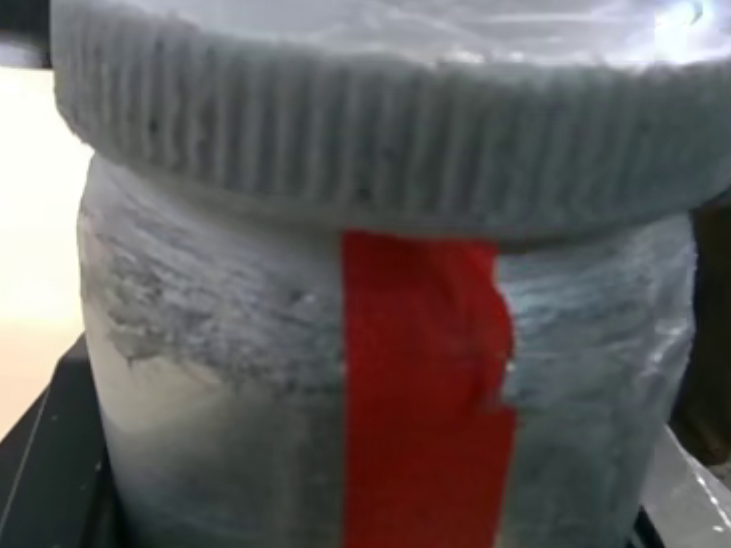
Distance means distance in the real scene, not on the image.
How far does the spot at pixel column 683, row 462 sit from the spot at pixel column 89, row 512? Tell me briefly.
Close to 2.0in.
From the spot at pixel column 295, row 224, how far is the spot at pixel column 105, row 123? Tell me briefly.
About 0.6in.
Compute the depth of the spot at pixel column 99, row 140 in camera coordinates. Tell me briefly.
About 2.1in from the camera.
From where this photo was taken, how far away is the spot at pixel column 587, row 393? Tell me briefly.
Looks like 2.3in.
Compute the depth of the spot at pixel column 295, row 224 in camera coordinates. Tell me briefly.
Roughly 2.0in.
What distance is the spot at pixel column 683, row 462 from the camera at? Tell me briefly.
That's 2.8in.
